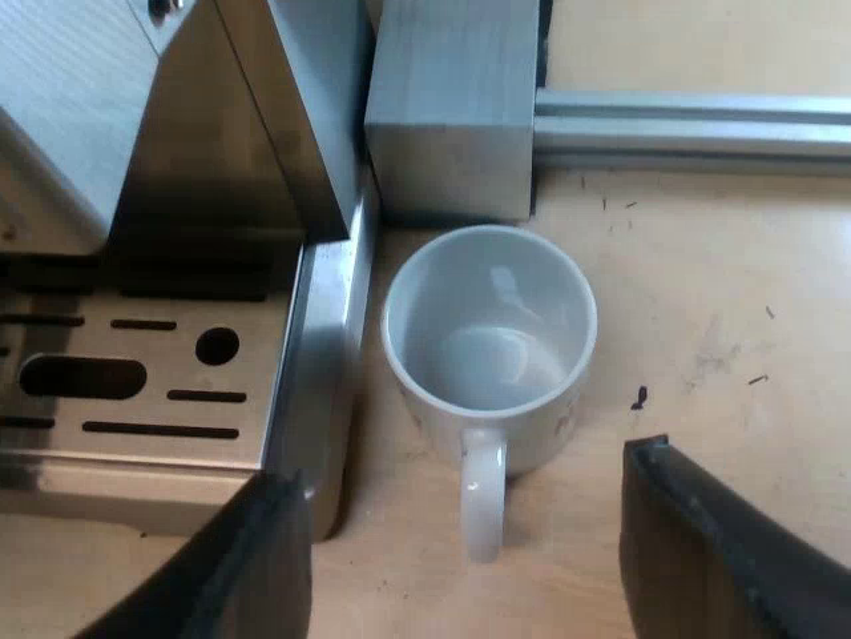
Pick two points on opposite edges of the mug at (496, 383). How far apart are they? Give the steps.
Actual size ≈ 7.9 cm
Opposite edges: (415, 419), (596, 340)
Size in the image = √((596 - 415)² + (419 - 340)²) = 197 px
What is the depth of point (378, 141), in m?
0.383
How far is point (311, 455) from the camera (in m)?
0.343
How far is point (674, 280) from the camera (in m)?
0.420
